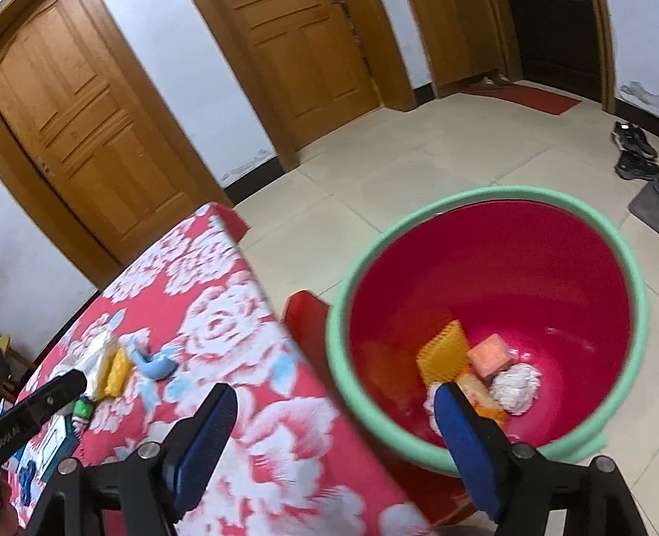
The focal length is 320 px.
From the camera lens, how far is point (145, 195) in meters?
1.650

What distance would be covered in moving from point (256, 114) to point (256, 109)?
32 millimetres

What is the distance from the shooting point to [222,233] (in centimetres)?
34.9

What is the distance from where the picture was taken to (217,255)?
0.320 m

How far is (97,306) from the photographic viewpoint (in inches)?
15.23

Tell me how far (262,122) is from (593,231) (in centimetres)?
165.6

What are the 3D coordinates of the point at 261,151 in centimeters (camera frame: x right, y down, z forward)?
(-37.0, -64.9, 163.6)

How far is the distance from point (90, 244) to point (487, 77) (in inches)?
114.52

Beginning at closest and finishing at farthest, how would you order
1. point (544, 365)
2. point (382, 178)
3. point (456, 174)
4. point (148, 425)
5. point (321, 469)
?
point (321, 469), point (148, 425), point (544, 365), point (456, 174), point (382, 178)

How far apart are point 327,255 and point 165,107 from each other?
43.93 inches

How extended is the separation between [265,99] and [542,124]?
147.3cm

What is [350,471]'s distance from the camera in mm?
130

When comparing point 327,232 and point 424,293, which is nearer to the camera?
point 424,293

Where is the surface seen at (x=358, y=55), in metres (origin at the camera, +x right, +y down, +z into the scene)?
(0.182, -1.442, 1.783)

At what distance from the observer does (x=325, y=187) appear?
1482 mm

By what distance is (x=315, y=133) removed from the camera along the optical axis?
6.361 ft

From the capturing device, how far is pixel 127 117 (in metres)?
1.349

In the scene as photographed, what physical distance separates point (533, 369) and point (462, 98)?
202.3 cm

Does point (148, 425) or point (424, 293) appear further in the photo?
point (424, 293)

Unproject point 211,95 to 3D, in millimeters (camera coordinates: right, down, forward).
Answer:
(-585, -882, 1346)

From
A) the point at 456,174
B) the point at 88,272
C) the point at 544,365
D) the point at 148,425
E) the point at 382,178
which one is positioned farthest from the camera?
the point at 88,272

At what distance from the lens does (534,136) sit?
1.222 m

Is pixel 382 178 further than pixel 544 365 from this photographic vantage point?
Yes
